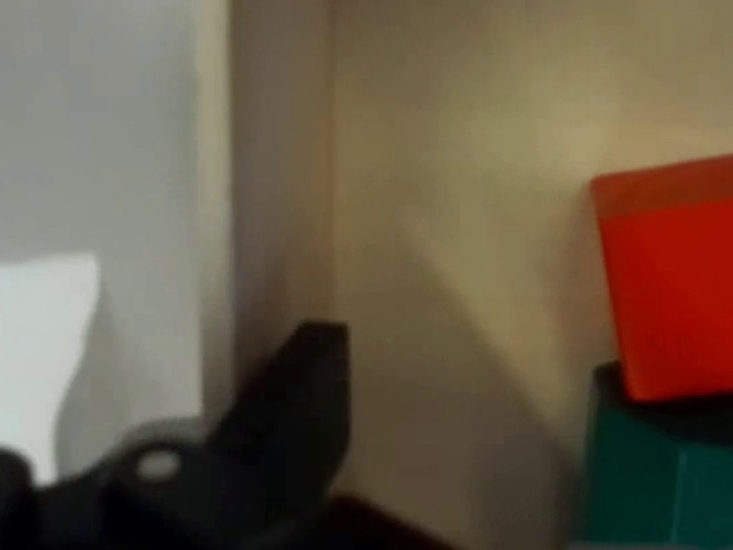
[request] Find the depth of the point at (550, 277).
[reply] approximately 18.4 centimetres
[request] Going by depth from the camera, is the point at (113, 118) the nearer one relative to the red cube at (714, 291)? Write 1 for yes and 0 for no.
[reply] 0
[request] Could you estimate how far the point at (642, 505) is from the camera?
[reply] approximately 16.1 centimetres
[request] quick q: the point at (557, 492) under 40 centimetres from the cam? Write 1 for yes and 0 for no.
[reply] 1
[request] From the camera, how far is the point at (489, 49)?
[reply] approximately 17.6 centimetres
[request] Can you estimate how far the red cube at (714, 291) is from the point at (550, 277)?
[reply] approximately 3.6 centimetres
